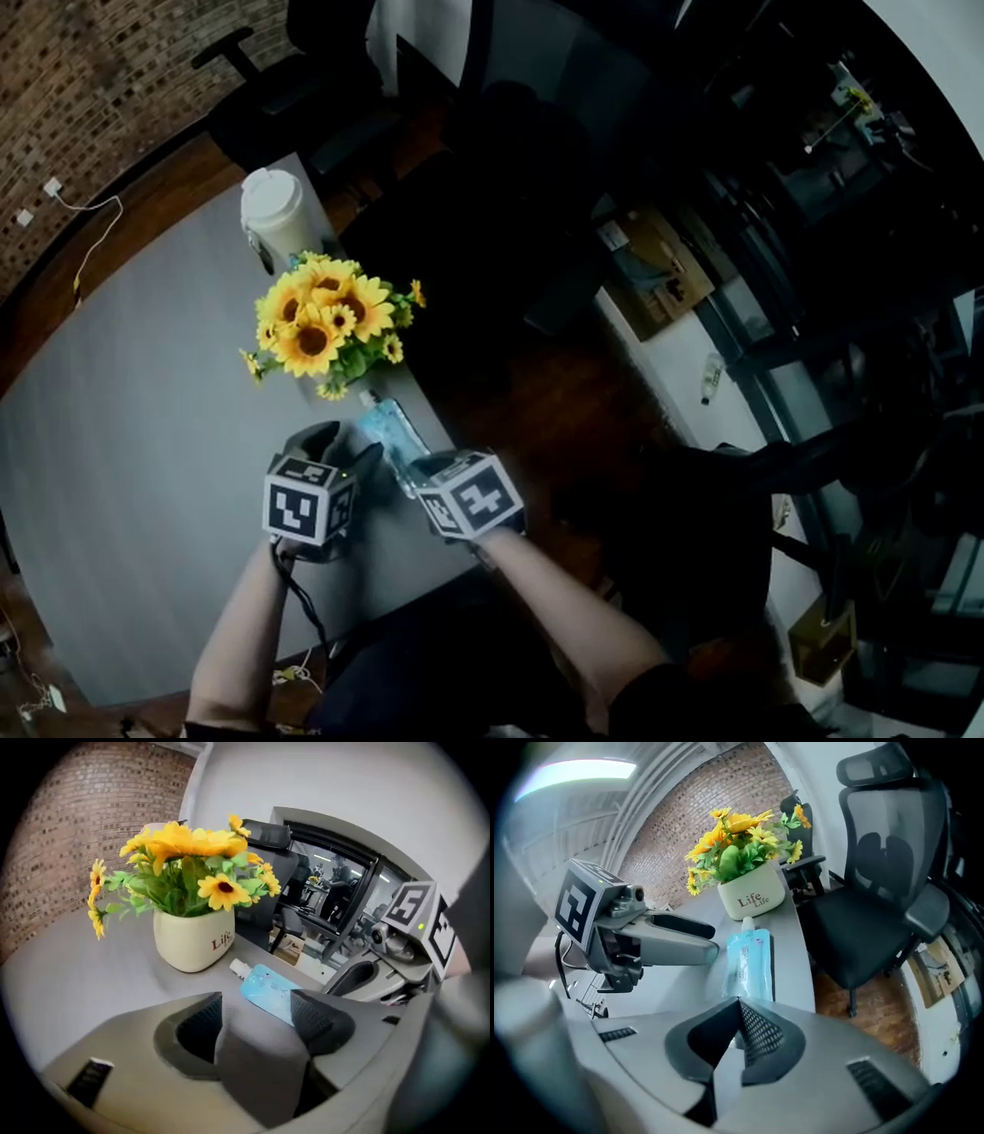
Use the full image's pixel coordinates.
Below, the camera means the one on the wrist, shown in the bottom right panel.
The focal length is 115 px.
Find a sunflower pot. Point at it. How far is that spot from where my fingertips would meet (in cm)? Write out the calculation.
Where the fingertips would meet: pixel (730, 990), depth ≈ 10.7 cm
Sunflower pot: pixel (753, 898), depth ≈ 19.1 cm
Forward = object depth - fingertip depth = 19.1 - 10.7 = 8.4 cm
Right of the fingertips ≈ 3.3 cm
Down from the fingertips ≈ -11.8 cm
Straight-line distance = √(forward² + right² + down²) = √(8.4² + 3.3² + (-11.8)²) = 14.9 cm
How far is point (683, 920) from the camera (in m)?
0.163
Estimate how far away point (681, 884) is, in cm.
205.7
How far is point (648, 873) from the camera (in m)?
1.912
